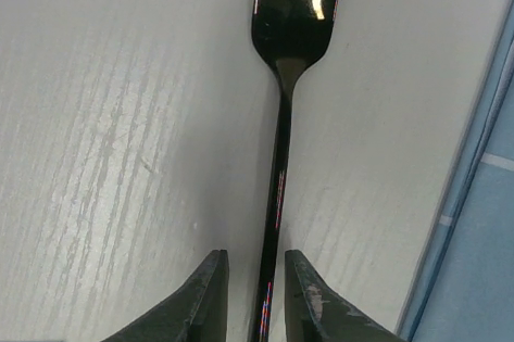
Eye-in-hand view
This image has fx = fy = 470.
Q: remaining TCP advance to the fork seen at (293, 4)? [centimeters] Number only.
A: 4.7
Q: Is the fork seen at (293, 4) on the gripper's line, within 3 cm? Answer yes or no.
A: no
